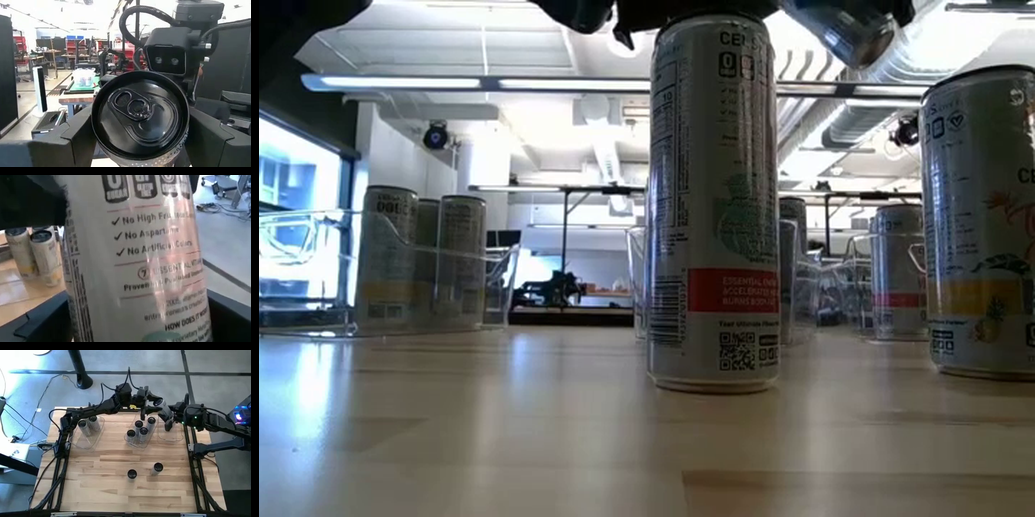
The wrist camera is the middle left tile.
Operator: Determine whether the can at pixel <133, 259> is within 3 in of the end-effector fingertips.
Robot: yes
